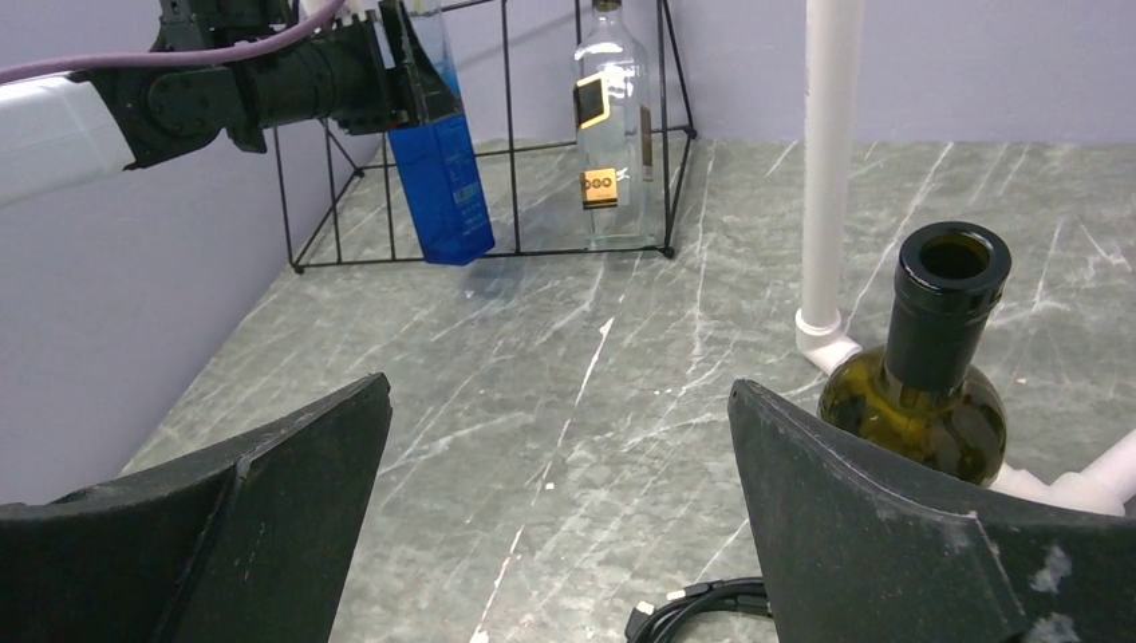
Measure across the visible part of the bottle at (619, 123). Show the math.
Actual size ≈ 7.1 cm
Edge pixels: (576, 126), (649, 122)
Apparent size = √((649 - 576)² + (126 - 122)²) = 73 px
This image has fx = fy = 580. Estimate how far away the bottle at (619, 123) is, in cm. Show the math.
Distance from the camera = focal length · actual size / apparent size = 580 · 7.1 / 73 = 56.4 cm
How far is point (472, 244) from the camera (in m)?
0.609
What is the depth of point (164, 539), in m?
0.070
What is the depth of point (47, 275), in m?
0.597
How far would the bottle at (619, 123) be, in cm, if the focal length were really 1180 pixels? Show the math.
Distance from the camera = focal length · actual size / apparent size = 1180 · 7.1 / 73 = 114.8 cm
